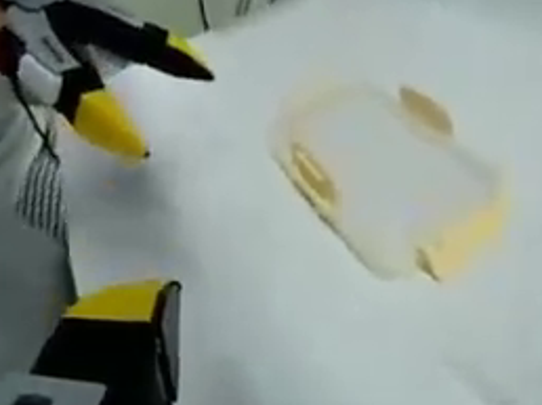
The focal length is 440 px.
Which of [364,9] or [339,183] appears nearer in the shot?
[339,183]

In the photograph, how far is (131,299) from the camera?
4.28 inches

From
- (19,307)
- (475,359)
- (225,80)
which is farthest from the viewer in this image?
(225,80)

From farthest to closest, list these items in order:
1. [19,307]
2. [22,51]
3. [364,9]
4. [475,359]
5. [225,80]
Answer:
[364,9] → [225,80] → [19,307] → [22,51] → [475,359]

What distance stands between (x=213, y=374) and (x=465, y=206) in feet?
0.60

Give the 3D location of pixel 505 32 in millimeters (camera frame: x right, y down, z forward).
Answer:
(242, -171, 392)

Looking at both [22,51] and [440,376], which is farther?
[22,51]

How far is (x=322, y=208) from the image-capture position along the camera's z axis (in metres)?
0.28

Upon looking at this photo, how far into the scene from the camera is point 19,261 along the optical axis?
0.29 meters

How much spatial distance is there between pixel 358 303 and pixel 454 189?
100 millimetres

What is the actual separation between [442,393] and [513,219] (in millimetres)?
119

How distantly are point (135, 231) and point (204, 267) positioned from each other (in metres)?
0.07

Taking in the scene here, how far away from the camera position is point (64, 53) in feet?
0.82

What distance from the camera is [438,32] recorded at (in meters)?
0.42

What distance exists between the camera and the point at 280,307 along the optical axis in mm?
255

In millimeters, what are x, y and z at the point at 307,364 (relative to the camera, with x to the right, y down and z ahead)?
(16, 86, 226)

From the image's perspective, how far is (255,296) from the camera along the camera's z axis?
0.26 metres

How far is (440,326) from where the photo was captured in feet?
0.71

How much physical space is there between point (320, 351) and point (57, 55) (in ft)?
0.75

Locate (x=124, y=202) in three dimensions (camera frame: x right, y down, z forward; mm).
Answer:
(-121, 4, 357)

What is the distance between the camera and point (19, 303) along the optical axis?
0.27 meters

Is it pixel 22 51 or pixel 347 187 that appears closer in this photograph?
pixel 22 51
